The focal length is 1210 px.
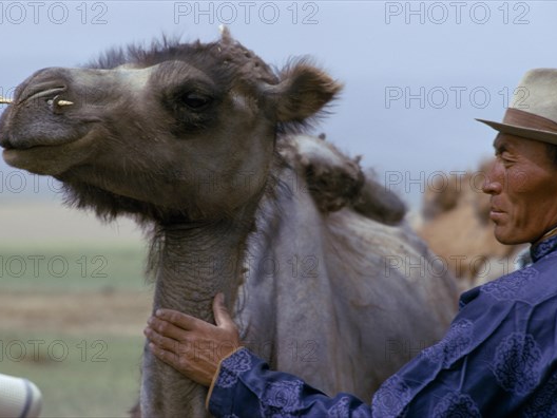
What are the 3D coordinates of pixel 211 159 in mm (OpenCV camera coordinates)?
(-225, -164, 4058)

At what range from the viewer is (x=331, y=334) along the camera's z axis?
199 inches

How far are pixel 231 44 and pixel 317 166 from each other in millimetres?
1362

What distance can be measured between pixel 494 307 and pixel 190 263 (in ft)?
3.90

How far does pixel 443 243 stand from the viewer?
12611 millimetres

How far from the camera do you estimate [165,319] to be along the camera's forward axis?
384 cm

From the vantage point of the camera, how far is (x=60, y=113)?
3736 millimetres

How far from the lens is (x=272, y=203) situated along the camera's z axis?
4629 millimetres

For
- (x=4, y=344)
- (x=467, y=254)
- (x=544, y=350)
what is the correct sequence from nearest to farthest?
(x=544, y=350) < (x=467, y=254) < (x=4, y=344)

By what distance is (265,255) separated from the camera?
201 inches

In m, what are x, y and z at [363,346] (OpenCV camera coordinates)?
(0.39, 0.63, 5.52)

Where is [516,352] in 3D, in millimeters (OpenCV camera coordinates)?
(638, 383, 3249)

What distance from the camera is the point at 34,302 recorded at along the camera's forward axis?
82.4 ft

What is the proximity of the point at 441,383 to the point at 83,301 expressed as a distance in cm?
2267

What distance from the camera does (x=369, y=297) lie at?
18.8 ft

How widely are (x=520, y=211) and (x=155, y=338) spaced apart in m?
1.21

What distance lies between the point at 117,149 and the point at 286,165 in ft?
3.00

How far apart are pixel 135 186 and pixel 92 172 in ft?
0.51

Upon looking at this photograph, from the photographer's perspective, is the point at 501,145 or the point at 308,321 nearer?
the point at 501,145

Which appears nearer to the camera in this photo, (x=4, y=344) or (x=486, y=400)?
(x=486, y=400)

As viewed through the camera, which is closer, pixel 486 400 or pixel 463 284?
pixel 486 400

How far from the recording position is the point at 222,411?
3594 mm

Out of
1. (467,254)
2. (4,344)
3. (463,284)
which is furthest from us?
(4,344)
